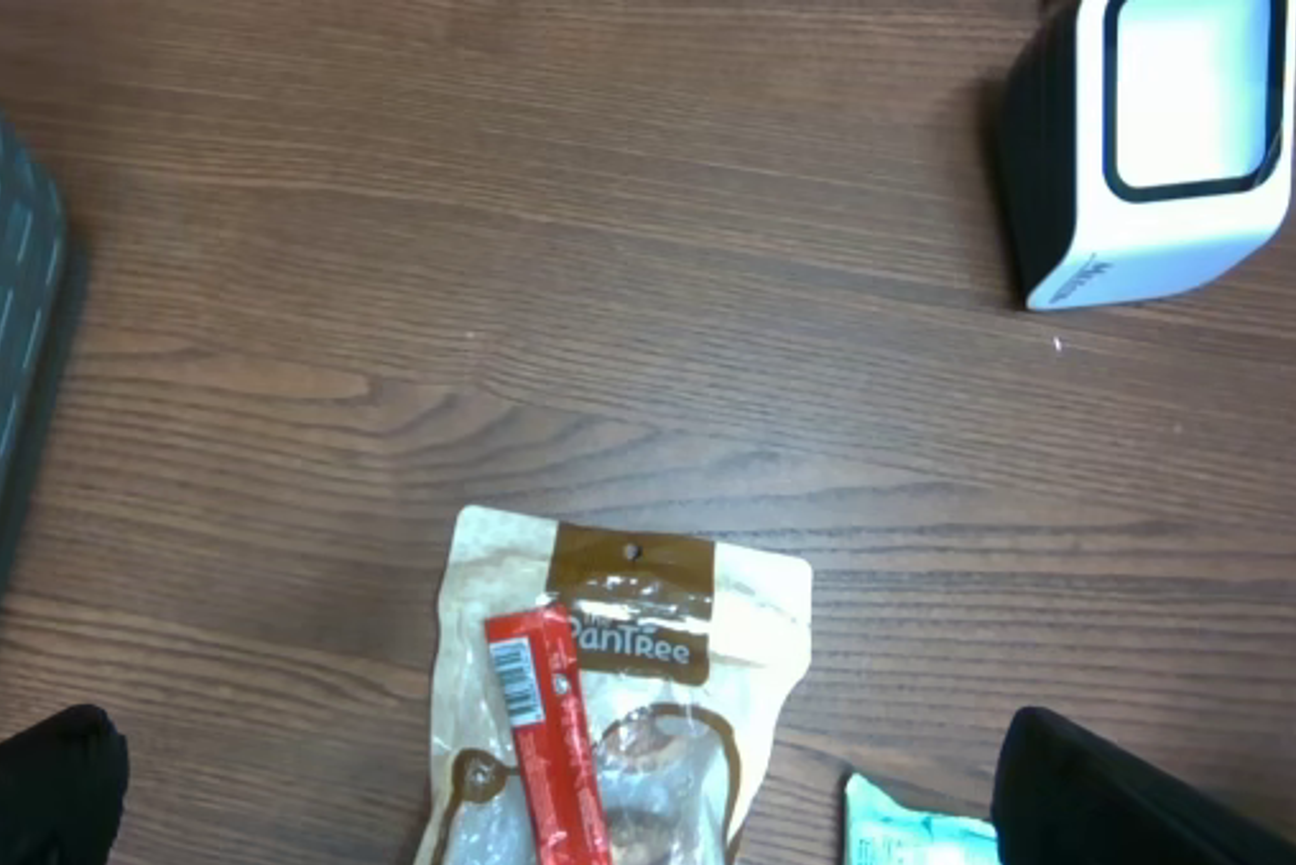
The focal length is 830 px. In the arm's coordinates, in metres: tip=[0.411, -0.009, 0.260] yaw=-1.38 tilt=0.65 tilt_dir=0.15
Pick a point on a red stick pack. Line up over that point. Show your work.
Red stick pack: pixel (531, 639)
Spot straight below the gripper: (527, 665)
Offset right in the image ≈ 0.001 m
Offset up in the image ≈ 0.010 m
Image right, in the arm's axes = (cos(yaw), sin(yaw)) = (cos(-1.38), sin(-1.38)) = (0.190, -0.982)
Image up, in the arm's axes = (-sin(yaw), cos(yaw)) = (0.982, 0.190)
Move = offset right × image right + offset up × image up = 0.001 × (0.190, -0.982) + 0.010 × (0.982, 0.190) = (0.010, 0.001) m
Target = tip + move = (0.411, -0.009) + (0.010, 0.001) = (0.421, -0.008) m
Length of the move = √(0.010² + 0.001²) = 0.010 m
Lined up already (within 0.02 m)? 0.010 < 0.02, so yes
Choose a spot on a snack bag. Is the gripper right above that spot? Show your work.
Snack bag: pixel (690, 608)
Spot straight below the gripper: (527, 665)
Offset right in the image ≈ 0.067 m
Offset up in the image ≈ 0.023 m
Image right, in the arm's axes = (cos(yaw), sin(yaw)) = (cos(-1.38), sin(-1.38)) = (0.190, -0.982)
Image up, in the arm's axes = (-sin(yaw), cos(yaw)) = (0.982, 0.190)
Move = offset right × image right + offset up × image up = 0.067 × (0.190, -0.982) + 0.023 × (0.982, 0.190) = (0.035, -0.061) m
Target = tip + move = (0.411, -0.009) + (0.035, -0.061) = (0.446, -0.070) m
Length of the move = √(0.035² + (-0.061)²) = 0.070 m
Lined up (within 0.02 m)? 0.070 ≥ 0.02, so no
